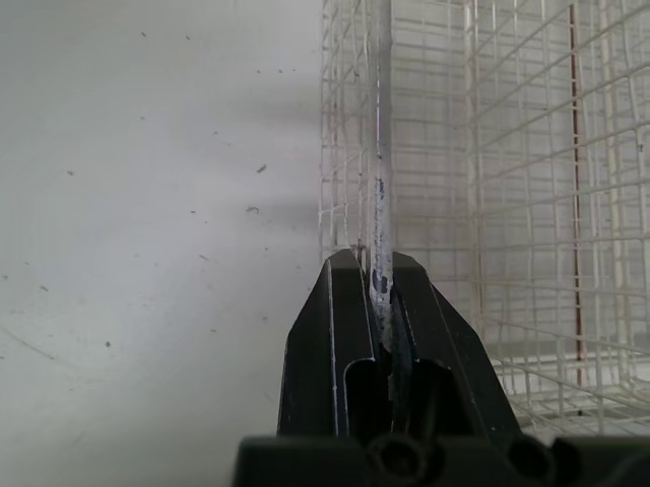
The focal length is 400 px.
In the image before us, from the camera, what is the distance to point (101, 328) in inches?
5.72

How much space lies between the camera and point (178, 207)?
0.502ft

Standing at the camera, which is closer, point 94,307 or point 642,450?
point 642,450

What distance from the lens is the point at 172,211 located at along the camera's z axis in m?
0.15

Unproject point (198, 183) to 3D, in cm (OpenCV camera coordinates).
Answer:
(-5.0, -2.3, 15.5)

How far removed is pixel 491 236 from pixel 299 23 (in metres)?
0.12

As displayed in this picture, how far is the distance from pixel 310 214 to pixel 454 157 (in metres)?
0.07

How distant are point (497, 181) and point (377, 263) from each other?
0.422ft

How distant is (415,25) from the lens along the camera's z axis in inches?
6.99

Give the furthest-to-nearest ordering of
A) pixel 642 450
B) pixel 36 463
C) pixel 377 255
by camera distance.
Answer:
pixel 36 463
pixel 377 255
pixel 642 450

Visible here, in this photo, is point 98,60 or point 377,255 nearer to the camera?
point 377,255

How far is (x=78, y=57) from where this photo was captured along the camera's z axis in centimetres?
14.9

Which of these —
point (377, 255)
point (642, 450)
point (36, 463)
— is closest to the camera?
point (642, 450)

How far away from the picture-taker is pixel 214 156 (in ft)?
0.51

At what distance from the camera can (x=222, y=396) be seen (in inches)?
5.94

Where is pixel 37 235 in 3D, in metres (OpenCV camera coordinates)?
(-0.105, -0.002, 0.144)

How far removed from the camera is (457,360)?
0.203ft

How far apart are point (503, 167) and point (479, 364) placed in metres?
0.14

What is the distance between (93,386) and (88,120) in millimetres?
99

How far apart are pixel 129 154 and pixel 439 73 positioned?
0.445ft

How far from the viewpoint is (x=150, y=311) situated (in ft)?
0.49

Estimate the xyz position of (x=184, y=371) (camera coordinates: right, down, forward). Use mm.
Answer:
(-53, 49, 149)
